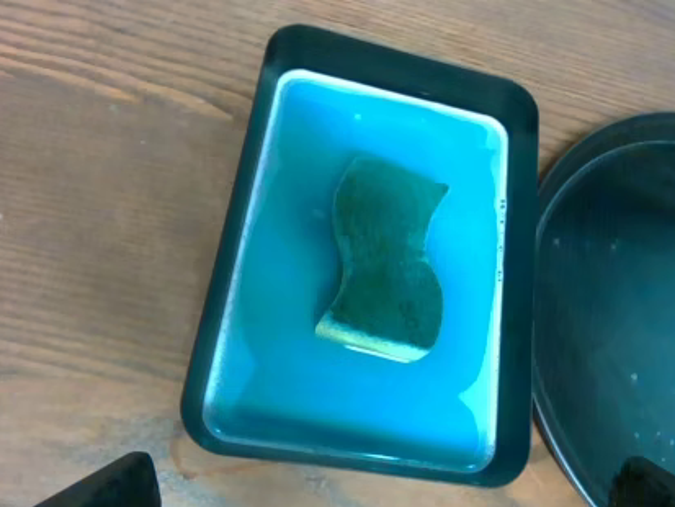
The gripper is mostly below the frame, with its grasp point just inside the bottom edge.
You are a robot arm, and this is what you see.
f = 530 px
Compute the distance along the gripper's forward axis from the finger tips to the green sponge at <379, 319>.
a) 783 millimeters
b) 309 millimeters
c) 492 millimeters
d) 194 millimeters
d
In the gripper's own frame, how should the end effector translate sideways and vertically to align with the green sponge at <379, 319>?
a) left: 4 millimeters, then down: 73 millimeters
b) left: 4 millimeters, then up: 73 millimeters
a
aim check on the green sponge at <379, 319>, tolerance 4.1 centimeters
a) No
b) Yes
a
